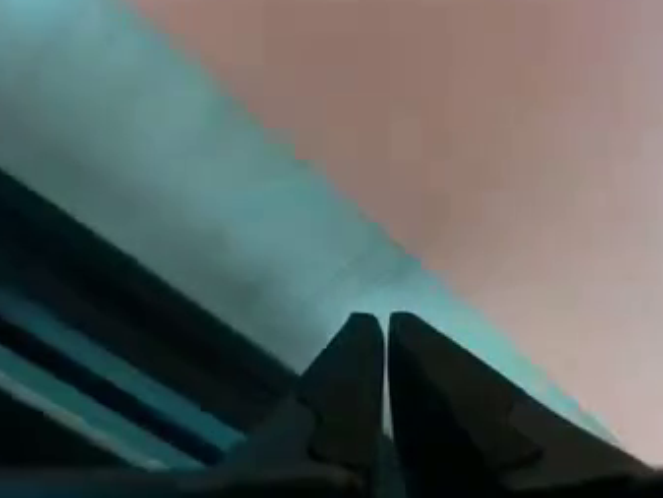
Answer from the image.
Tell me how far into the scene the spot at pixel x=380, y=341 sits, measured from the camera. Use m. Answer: 0.092 m
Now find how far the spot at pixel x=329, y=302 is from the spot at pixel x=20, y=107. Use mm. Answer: 68 mm
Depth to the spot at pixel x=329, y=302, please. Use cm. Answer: 13.1 cm
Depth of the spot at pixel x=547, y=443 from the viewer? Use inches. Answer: 2.5 in
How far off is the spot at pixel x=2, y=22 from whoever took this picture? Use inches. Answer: 4.0 in
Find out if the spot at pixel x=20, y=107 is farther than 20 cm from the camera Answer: no
